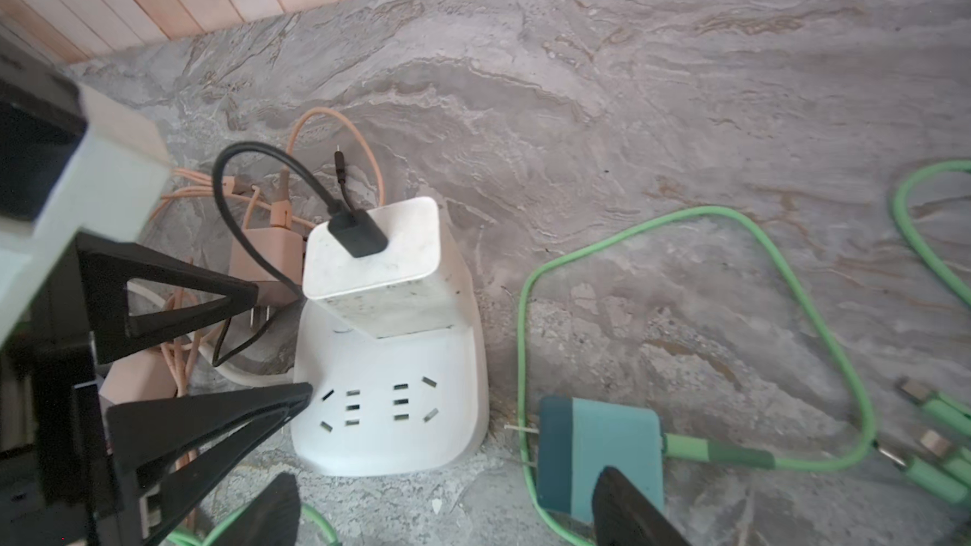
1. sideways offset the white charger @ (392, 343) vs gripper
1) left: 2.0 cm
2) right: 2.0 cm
1
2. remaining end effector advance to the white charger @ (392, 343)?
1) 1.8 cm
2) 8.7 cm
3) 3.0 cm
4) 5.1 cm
2
